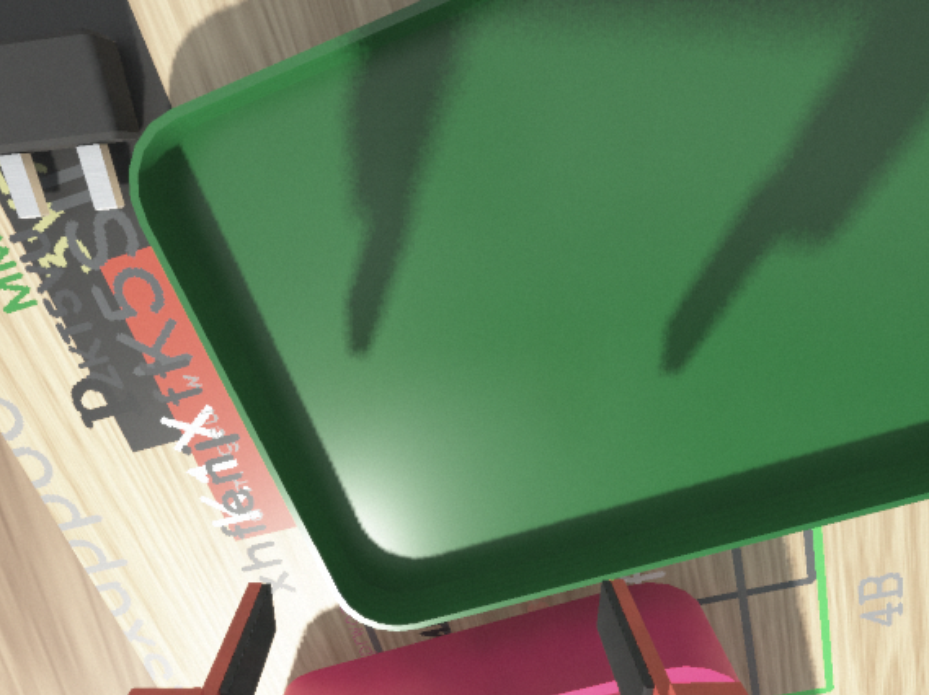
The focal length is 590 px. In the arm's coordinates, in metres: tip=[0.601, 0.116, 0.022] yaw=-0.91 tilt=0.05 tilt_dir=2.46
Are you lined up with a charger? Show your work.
Charger: pixel (36, 106)
Going straight down, the gripper lands at: (443, 496)
Offset right in the picture ≈ -0.102 m
Offset up in the picture ≈ 0.117 m
Picture right, in the arm's axes = (cos(yaw), sin(yaw)) = (cos(-0.91), sin(-0.91)) = (0.614, -0.790)
Picture up, in the arm's axes = (-sin(yaw), cos(yaw)) = (0.790, 0.614)
Move = offset right · picture right + offset up · picture up = -0.102 · (0.614, -0.790) + 0.117 · (0.790, 0.614) = (0.030, 0.152) m
Target = tip + move = (0.601, 0.116) + (0.030, 0.152) = (0.631, 0.268) m
Length of the move = √(0.030² + 0.152²) = 0.155 m
Lined up (within 0.02 m)? 0.155 ≥ 0.02, so no
